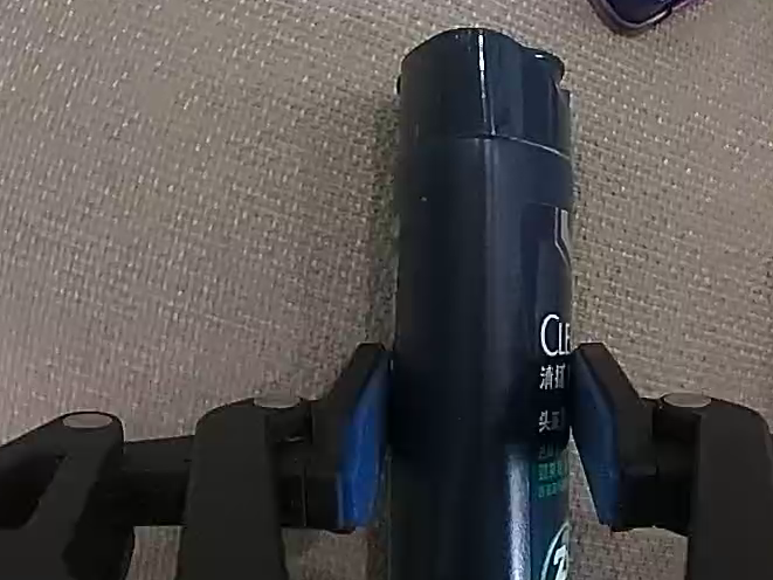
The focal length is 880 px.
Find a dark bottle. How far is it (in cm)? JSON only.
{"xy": [487, 267], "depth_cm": 13.6}
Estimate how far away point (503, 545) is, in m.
0.126
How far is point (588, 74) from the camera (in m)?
0.195
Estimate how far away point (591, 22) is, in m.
0.199
